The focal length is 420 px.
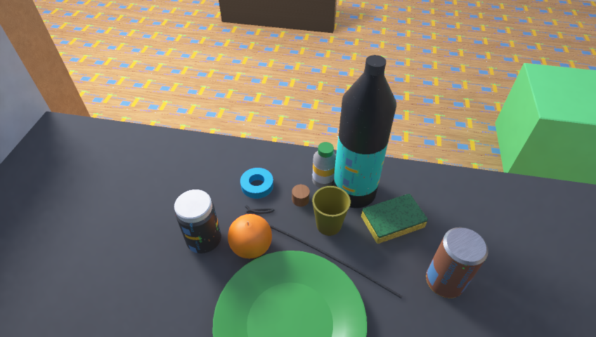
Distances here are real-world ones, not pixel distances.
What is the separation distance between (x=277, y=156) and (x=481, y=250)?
17.86 inches

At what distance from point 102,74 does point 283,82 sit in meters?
1.094

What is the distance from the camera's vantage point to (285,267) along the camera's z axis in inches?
28.61

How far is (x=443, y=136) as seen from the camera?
218.9cm

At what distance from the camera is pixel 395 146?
2142 millimetres

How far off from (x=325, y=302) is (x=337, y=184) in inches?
8.82

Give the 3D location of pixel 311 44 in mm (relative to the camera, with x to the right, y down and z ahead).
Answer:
(85, -812, 2748)

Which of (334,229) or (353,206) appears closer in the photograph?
(334,229)

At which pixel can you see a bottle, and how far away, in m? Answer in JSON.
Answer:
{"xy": [364, 133], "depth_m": 0.673}

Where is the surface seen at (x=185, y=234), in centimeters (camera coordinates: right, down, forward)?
(-19.3, 11.3, 71.7)

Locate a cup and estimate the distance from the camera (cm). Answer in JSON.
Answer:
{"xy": [330, 205], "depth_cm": 79.1}

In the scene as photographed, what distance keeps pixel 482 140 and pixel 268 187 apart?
1.688m

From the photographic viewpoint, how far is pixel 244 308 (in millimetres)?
685

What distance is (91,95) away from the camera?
7.897 ft

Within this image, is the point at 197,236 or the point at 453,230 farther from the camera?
the point at 197,236

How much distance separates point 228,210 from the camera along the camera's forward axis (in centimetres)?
82.2

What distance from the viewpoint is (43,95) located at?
1.843m

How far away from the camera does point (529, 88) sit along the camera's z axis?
1857mm

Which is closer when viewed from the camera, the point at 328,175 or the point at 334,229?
the point at 334,229

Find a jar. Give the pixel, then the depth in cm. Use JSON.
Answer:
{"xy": [197, 221], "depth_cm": 68.4}
